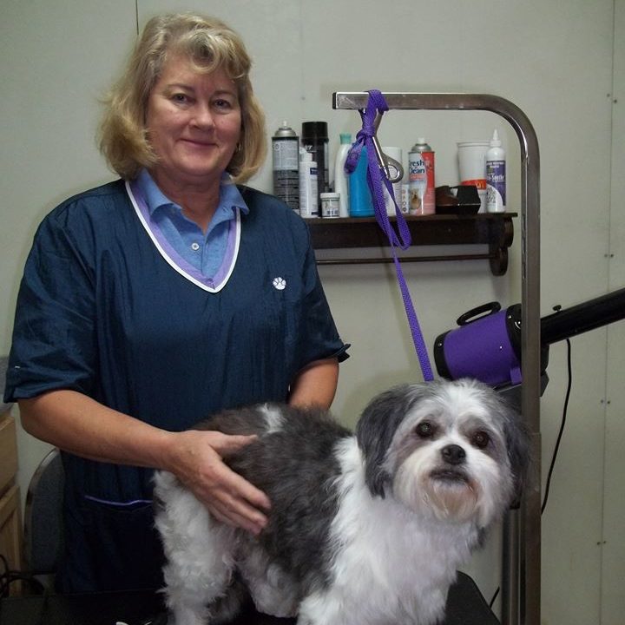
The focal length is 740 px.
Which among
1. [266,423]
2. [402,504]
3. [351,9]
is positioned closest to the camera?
[402,504]

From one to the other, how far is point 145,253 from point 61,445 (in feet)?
1.24

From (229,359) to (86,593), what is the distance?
545 mm

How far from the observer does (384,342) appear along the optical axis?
2510 mm

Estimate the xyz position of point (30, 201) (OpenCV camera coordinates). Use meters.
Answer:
(-0.88, -0.35, 2.32)

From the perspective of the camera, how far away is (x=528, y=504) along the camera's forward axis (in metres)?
1.41

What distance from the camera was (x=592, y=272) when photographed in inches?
102

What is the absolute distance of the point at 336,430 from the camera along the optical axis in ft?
4.23

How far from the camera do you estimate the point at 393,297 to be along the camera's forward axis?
2494 millimetres

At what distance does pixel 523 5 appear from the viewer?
2.43 m

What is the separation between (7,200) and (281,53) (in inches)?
38.4

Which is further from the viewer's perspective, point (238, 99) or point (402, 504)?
point (238, 99)

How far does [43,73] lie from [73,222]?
3.73ft

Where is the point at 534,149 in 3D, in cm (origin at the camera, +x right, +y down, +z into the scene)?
(39, -29, 130)

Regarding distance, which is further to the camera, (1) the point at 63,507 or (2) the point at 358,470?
(1) the point at 63,507

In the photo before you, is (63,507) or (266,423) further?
(63,507)

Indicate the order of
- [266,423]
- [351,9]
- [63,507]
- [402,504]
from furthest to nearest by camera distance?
1. [351,9]
2. [63,507]
3. [266,423]
4. [402,504]

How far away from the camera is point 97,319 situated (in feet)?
4.43

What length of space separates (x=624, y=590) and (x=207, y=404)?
2108mm

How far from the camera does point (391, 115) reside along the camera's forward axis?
2430 millimetres

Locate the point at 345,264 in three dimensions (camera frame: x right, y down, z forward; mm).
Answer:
(107, -158, 2434)

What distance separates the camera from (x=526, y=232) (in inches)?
51.9

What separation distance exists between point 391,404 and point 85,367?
56 centimetres
